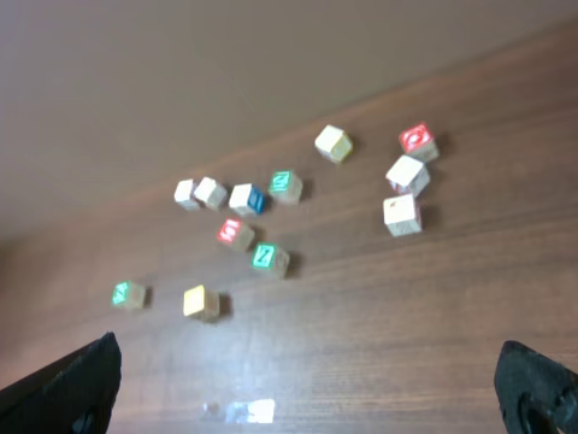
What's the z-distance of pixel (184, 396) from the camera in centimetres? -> 44.5 centimeters.
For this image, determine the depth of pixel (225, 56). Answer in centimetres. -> 47.8 centimeters.
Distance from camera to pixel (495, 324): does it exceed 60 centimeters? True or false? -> False.
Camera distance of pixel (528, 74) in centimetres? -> 41.8 centimeters.
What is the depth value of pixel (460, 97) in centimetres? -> 45.0 centimeters.
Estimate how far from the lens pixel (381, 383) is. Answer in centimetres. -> 34.3 centimeters.
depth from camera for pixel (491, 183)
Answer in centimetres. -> 37.9 centimeters.
